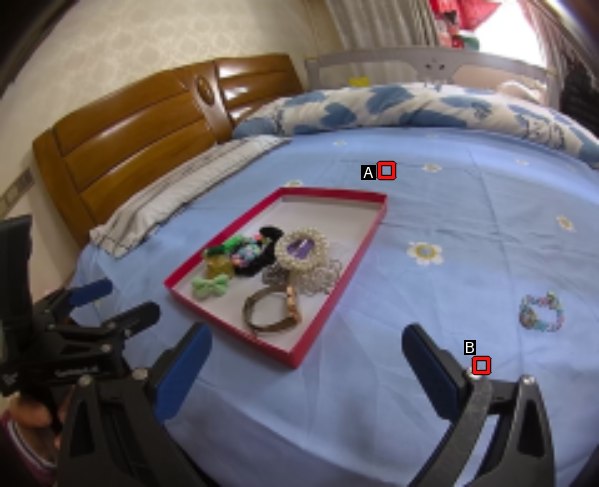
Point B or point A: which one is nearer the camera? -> point B
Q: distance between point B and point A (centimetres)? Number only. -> 43.4
